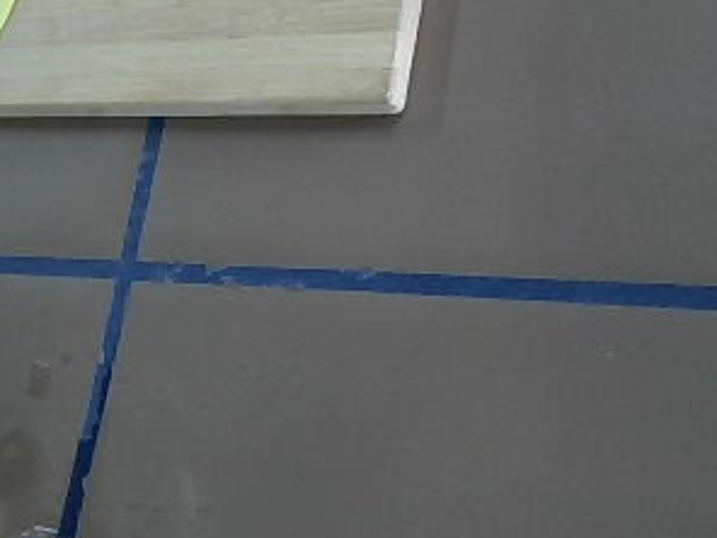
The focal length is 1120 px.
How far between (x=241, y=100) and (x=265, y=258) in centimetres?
8.0

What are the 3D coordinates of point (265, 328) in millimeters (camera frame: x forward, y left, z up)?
(525, 43, -27)

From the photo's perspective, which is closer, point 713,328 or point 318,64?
point 713,328

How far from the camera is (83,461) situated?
547mm

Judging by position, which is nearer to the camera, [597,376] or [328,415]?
[597,376]

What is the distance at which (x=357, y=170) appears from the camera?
52.8cm

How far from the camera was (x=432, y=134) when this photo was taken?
517 millimetres

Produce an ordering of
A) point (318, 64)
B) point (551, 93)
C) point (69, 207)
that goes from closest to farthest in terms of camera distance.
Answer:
point (551, 93) → point (318, 64) → point (69, 207)

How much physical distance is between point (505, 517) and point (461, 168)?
0.504 feet

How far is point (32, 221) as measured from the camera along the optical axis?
60.4cm

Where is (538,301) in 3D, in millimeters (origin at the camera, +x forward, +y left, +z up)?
(473, -76, -14)

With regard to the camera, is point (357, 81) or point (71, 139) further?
point (71, 139)

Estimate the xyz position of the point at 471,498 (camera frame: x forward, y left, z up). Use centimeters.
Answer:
(46.3, -4.6, -9.3)

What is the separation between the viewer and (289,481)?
499 mm

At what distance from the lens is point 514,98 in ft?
1.654

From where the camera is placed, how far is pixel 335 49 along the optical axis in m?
0.532

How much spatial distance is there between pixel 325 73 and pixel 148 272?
0.133 metres

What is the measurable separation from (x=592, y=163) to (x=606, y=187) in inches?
0.51

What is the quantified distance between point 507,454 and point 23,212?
302 mm

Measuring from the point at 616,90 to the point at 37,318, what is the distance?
1.025 feet

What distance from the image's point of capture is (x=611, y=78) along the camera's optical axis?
0.487 meters

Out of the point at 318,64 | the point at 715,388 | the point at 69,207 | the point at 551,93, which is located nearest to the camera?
the point at 715,388

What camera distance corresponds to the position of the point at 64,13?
61.5cm
